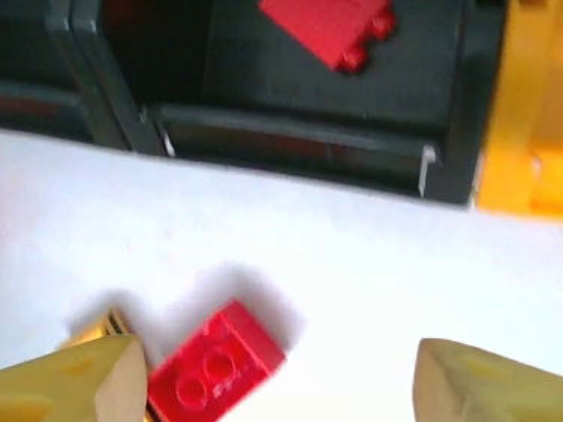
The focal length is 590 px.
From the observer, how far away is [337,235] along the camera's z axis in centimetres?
23.3

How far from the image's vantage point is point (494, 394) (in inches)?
2.95

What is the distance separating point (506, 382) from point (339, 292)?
15.7 cm

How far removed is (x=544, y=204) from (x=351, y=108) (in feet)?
0.260

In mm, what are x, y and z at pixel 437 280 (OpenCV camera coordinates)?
(58, 26, 224)

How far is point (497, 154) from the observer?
0.164 meters

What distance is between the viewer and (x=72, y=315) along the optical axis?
0.892 ft

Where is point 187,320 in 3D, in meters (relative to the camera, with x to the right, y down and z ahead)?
(-0.040, 0.046, 0.255)

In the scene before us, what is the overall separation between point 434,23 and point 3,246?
0.218m

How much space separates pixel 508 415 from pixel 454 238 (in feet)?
0.509

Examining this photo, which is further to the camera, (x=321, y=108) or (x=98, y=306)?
(x=98, y=306)

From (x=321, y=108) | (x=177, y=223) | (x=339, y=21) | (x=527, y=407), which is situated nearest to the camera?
(x=527, y=407)

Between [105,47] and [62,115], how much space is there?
56mm

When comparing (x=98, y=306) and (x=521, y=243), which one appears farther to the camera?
(x=98, y=306)

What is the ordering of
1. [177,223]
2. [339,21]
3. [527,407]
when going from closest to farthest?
[527,407], [339,21], [177,223]

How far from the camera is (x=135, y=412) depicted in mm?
92

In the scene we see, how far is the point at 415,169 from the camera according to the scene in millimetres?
185

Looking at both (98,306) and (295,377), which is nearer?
(295,377)

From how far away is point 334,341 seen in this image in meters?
0.238

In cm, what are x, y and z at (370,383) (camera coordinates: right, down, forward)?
(3.4, 6.6, 23.5)

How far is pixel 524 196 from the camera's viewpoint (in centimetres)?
17.6

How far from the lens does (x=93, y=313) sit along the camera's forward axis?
269 mm

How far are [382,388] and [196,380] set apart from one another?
0.072m
